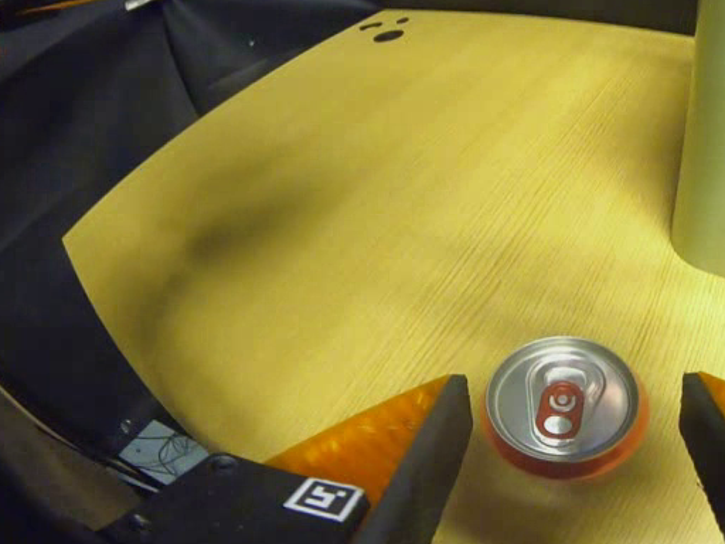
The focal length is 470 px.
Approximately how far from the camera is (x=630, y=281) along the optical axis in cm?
27.0

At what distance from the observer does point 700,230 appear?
23.0 cm

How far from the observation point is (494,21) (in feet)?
2.005

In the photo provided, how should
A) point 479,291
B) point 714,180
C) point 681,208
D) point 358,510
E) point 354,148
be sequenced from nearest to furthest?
point 358,510 → point 714,180 → point 681,208 → point 479,291 → point 354,148

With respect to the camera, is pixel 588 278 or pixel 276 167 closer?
pixel 588 278

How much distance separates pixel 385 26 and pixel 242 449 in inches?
30.59

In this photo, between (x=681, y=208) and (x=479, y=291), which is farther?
(x=479, y=291)

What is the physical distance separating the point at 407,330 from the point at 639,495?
7.49 inches

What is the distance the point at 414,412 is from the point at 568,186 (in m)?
0.291

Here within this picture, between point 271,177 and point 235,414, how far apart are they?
0.293 meters

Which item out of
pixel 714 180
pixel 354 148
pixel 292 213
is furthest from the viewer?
pixel 354 148

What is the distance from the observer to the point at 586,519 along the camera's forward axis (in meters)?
0.192

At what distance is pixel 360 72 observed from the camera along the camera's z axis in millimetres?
620

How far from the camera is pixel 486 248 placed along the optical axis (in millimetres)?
337

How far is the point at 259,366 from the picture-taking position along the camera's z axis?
1.131 ft

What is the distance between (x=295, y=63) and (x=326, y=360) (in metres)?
0.634

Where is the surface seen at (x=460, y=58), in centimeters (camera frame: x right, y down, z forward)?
(11.7, -33.1, 55.8)

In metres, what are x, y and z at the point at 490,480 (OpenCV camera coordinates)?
(0.056, 0.136, 0.228)

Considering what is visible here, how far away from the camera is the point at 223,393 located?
34.2cm

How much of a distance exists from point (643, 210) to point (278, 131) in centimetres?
45.8

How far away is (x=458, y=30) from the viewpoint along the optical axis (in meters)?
0.627

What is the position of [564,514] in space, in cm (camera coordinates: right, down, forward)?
(8.6, 15.4, 19.9)
